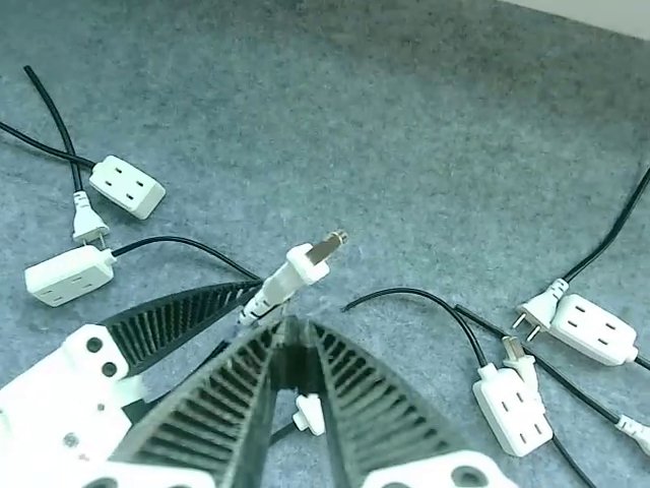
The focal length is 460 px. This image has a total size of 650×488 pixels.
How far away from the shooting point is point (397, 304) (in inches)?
13.22

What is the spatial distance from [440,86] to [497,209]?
0.116m

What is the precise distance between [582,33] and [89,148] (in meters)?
0.428

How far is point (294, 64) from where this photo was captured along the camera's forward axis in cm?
39.4

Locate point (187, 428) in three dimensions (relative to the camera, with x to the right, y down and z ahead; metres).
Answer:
(-0.027, 0.034, 0.084)

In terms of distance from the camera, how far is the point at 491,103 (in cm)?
38.2

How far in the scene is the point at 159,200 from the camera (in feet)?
1.177

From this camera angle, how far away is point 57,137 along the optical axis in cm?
37.5

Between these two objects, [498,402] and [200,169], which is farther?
[200,169]

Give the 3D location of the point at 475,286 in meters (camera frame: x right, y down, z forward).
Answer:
(0.103, 0.031, 0.339)

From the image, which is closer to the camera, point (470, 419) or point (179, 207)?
point (470, 419)

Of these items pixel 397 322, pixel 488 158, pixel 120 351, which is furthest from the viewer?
pixel 488 158

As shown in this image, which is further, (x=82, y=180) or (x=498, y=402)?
(x=82, y=180)

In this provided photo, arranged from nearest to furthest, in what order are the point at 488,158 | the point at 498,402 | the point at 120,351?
the point at 120,351 → the point at 498,402 → the point at 488,158

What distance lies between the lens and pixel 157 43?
40.0 centimetres

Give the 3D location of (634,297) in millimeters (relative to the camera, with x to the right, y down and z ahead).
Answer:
(218, 39, 336)

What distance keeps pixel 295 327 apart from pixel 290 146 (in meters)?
0.275

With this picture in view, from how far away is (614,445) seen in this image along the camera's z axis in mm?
308

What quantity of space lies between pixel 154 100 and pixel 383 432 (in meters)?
0.373

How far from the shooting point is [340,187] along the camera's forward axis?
1.187ft

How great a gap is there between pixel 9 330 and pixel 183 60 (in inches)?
9.93

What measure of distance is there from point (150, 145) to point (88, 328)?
24.3cm

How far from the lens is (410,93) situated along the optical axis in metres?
0.385
